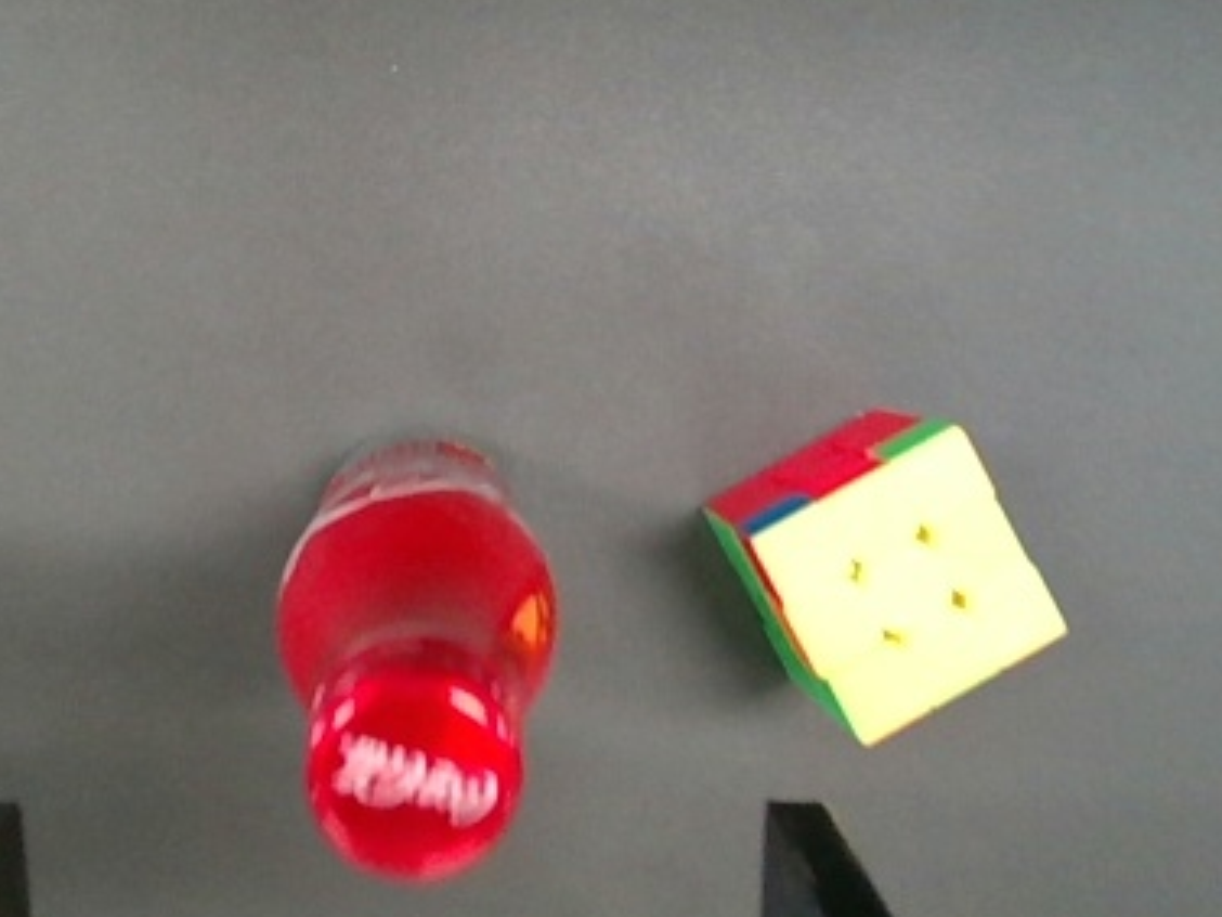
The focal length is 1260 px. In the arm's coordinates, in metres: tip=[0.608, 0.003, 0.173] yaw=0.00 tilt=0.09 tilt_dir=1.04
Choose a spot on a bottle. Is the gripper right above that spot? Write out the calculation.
Bottle: at (417, 674)
Where the gripper would land: (381, 825)
Gap right in the picture ≈ 0.005 m
Gap up in the picture ≈ 0.018 m
Picture right, in the arm's axes = (cos(yaw), sin(yaw)) = (cos(0.00), sin(0.00)) = (1.000, 0.000)
Picture up, in the arm's axes = (-sin(yaw), cos(yaw)) = (0.000, 1.000)
Move = gap right × picture right + gap up × picture up = 0.005 × (1.000, 0.000) + 0.018 × (0.000, 1.000) = (0.005, 0.018) m
Target = tip + move = (0.608, 0.003) + (0.005, 0.018) = (0.613, 0.021) m
Length of the move = √(0.005² + 0.018²) = 0.019 m
Lined up (within 0.02 m)? 0.019 < 0.02, so yes
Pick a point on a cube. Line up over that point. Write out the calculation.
Cube: at (882, 580)
Where the gripper would land: (381, 825)
Gap right in the picture ≈ 0.112 m
Gap up in the picture ≈ 0.002 m
Picture right, in the arm's axes = (cos(yaw), sin(yaw)) = (cos(0.00), sin(0.00)) = (1.000, 0.000)
Picture up, in the arm's axes = (-sin(yaw), cos(yaw)) = (0.000, 1.000)
Move = gap right × picture right + gap up × picture up = 0.112 × (1.000, 0.000) + 0.002 × (0.000, 1.000) = (0.112, 0.002) m
Target = tip + move = (0.608, 0.003) + (0.112, 0.002) = (0.720, 0.005) m
Length of the move = √(0.112² + 0.002²) = 0.112 m
Lined up to begin with (within 0.02 m)? 0.112 ≥ 0.02, so no
